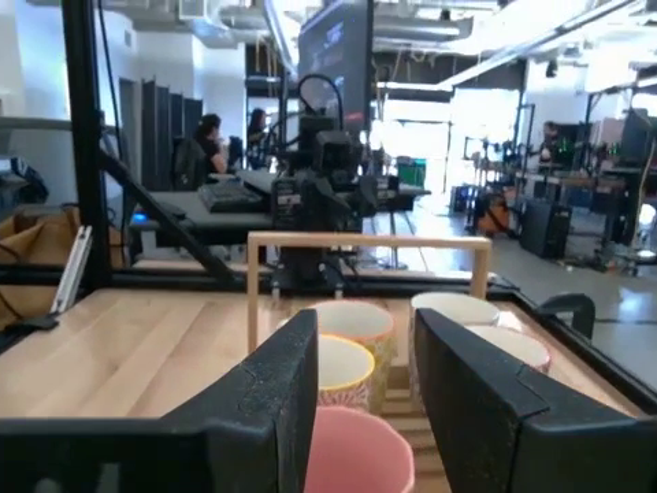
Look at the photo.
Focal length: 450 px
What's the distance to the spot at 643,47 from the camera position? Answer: around 5.10 m
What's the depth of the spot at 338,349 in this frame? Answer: around 0.34 m
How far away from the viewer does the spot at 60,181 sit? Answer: around 1.29 m
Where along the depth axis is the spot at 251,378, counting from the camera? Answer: around 0.07 m
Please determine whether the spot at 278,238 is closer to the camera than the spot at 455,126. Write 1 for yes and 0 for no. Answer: 1
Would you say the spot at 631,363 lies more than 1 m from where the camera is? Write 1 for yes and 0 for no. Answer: 1
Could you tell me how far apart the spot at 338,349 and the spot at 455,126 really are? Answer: around 5.56 m
